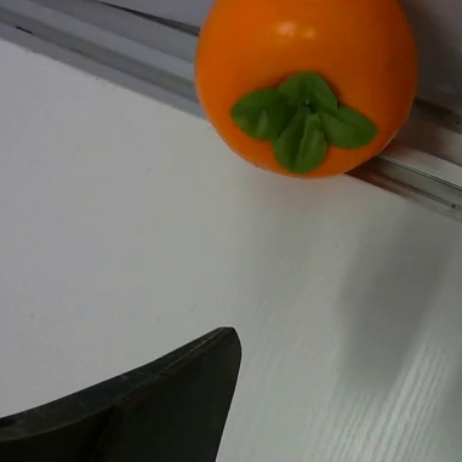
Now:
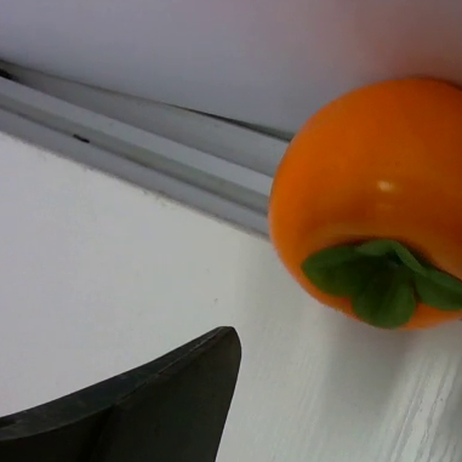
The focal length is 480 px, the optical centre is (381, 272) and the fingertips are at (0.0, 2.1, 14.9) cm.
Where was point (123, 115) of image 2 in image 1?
[62, 9]
